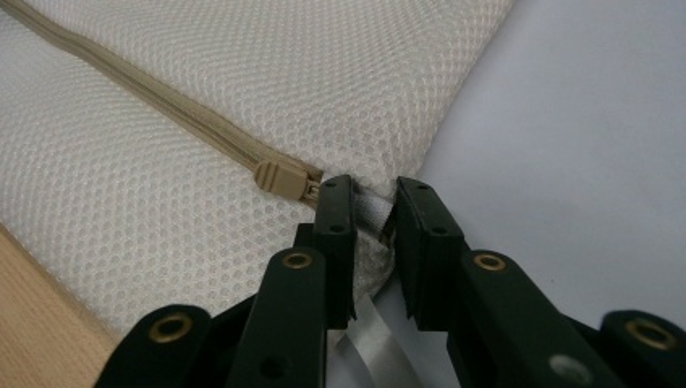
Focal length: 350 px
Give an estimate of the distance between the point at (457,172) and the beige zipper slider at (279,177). Approx. 2.4 in
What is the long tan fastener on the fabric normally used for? Opening and closing the fabric item
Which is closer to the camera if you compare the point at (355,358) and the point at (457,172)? The point at (355,358)
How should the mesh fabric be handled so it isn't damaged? Hold it gently and avoid snagging the mesh on anything sharp.
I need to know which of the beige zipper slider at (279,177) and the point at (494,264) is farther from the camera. The beige zipper slider at (279,177)
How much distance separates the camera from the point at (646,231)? Approx. 4.2 in
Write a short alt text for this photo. Black gripper jaws reach toward the corner of a white mesh fabric item lying on a flat surface.
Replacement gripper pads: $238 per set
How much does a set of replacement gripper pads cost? $238
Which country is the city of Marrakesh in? Marrakesh is in Morocco.
